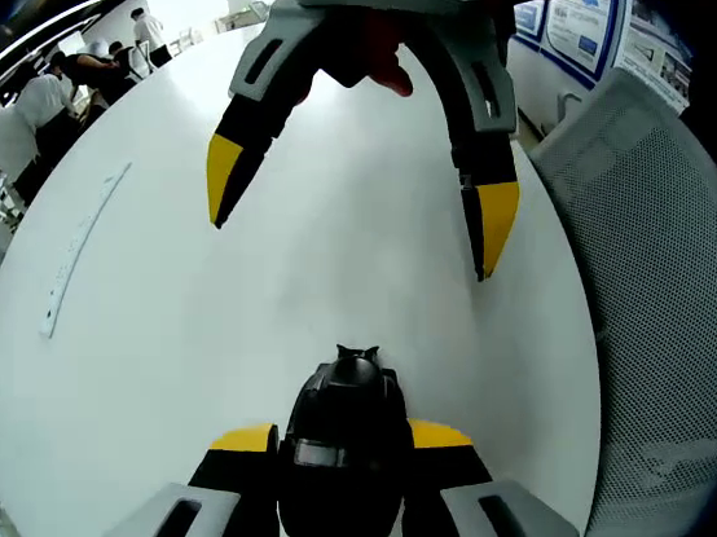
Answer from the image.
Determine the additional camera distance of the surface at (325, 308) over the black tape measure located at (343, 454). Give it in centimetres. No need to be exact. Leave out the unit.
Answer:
12
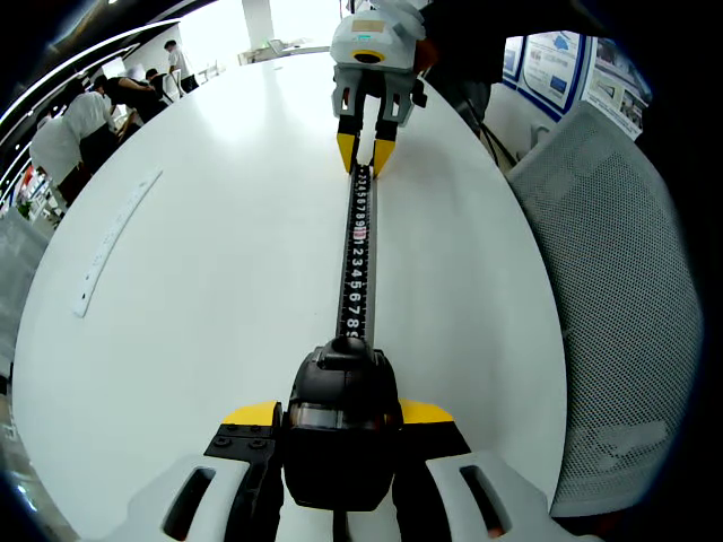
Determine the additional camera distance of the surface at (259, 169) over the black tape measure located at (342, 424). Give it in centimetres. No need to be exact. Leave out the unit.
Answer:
21
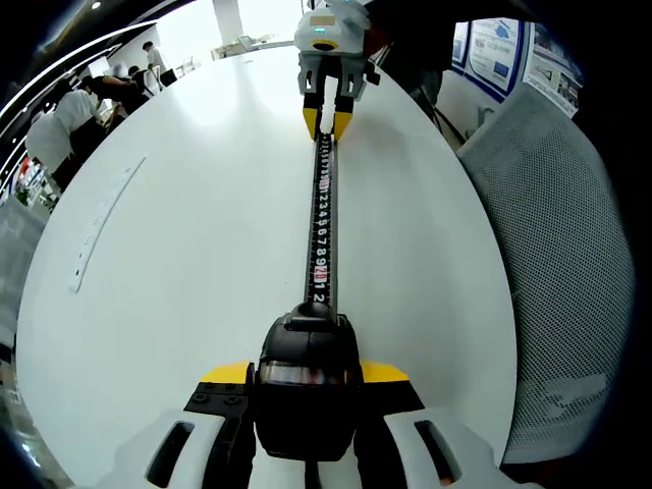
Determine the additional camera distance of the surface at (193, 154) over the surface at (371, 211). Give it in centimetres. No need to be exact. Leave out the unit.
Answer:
9
